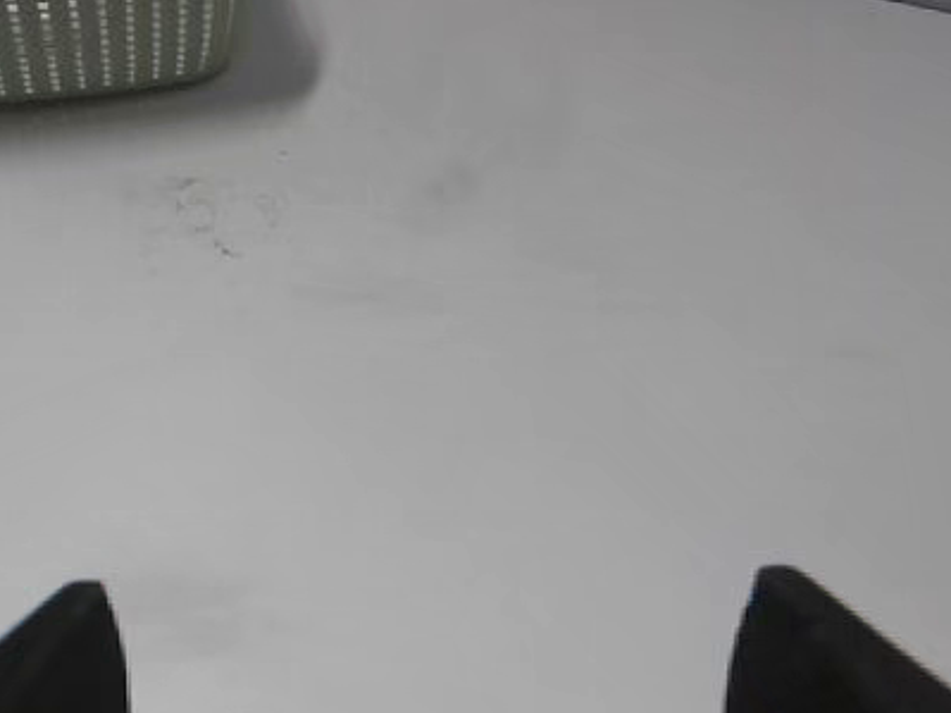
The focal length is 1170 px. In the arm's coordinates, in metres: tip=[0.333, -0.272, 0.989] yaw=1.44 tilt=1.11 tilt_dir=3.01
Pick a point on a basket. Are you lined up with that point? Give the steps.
Basket: at (17, 8)
Going straight down, the gripper lands: below the image
Offset right in the image ≈ -0.153 m
Offset up in the image ≈ 0.352 m
Image right, in the arm's axes = (cos(yaw), sin(yaw)) = (cos(1.44), sin(1.44)) = (0.130, 0.991)
Image up, in the arm's axes = (-sin(yaw), cos(yaw)) = (-0.991, 0.130)
Move = offset right · image right + offset up · image up = -0.153 · (0.130, 0.991) + 0.352 · (-0.991, 0.130) = (-0.369, -0.106) m
Goal = tip + move = (0.333, -0.272) + (-0.369, -0.106) = (-0.036, -0.378) m
Distance to move = √((-0.369)² + (-0.106)²) = 0.384 m
Lined up (within 0.02 m)? 0.384 ≥ 0.02, so no
